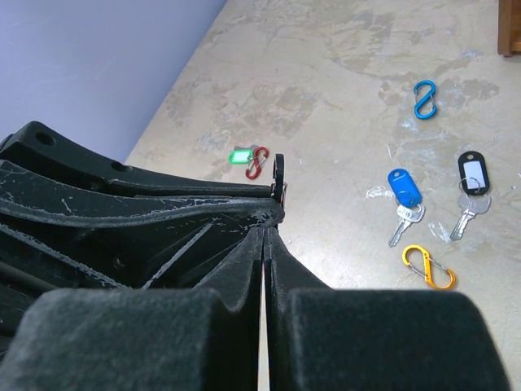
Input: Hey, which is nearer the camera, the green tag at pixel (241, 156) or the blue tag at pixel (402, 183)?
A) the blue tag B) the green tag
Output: A
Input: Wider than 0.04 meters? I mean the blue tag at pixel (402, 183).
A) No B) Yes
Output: A
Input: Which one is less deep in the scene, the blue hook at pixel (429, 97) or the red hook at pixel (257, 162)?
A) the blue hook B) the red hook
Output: A
